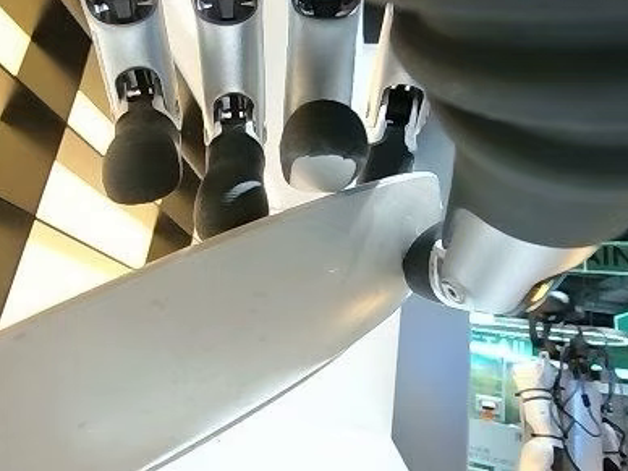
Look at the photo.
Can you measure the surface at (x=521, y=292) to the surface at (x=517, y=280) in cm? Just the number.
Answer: 0.5
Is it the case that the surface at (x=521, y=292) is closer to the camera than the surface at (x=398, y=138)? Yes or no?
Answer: Yes
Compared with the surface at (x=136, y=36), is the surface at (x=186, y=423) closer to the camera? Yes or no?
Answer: Yes
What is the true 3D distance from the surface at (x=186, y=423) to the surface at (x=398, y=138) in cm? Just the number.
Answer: 8.9
